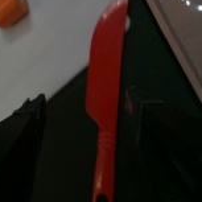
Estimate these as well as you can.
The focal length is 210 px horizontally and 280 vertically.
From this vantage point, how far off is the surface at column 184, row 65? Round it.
9 inches.
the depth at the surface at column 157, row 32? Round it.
10 inches.
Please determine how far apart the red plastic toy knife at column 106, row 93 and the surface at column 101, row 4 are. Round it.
3 inches.
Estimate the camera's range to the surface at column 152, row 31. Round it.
10 inches.
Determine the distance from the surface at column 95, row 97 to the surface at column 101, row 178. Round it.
3 inches.
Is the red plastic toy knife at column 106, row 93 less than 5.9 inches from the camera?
No.
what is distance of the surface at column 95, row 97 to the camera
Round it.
10 inches.
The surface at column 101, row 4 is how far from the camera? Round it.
10 inches.
